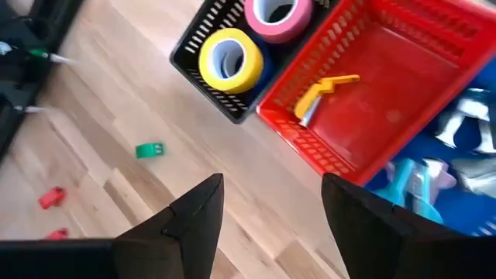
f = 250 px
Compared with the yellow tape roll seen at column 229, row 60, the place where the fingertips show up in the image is lower.
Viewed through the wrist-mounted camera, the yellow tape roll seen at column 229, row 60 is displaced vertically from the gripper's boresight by 1.6in up.
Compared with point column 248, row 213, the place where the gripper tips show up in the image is higher.
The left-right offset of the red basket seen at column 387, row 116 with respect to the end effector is 4.5in right.
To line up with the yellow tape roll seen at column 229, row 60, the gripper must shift left.
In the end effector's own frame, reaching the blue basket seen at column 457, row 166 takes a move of 6.2in right, 1.4in down and 3.4in forward.
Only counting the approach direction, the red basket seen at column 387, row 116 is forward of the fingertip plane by 5.1in.
